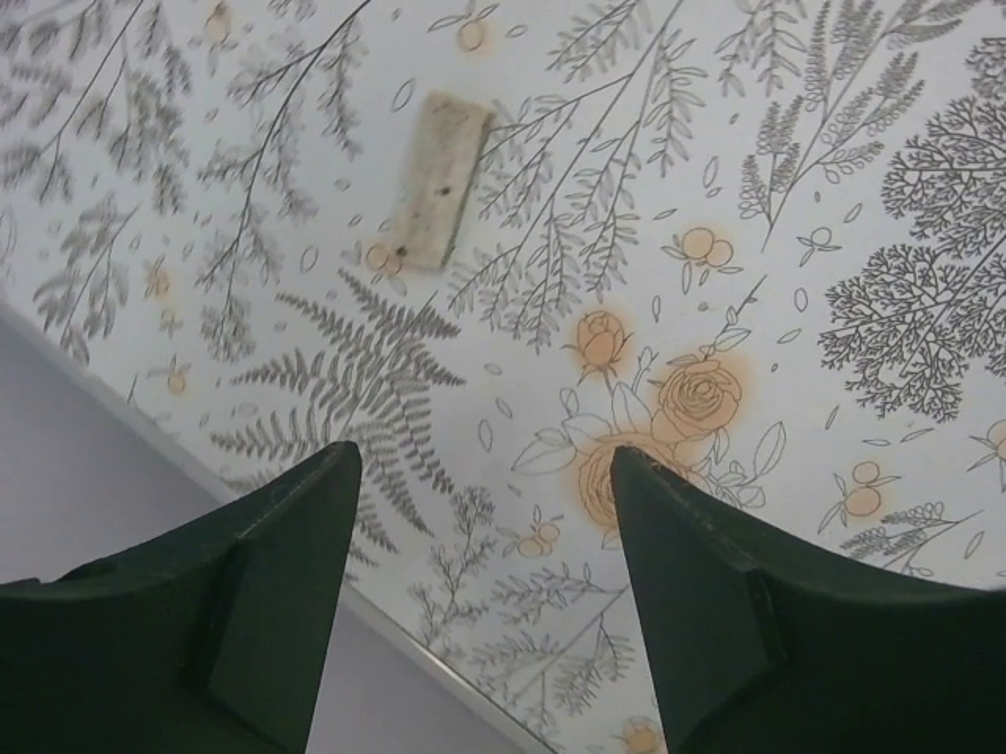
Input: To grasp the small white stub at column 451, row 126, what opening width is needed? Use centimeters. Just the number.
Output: 2.3
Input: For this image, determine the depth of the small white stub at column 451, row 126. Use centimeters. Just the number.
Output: 20.3
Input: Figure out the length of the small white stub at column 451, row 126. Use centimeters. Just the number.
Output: 5.6
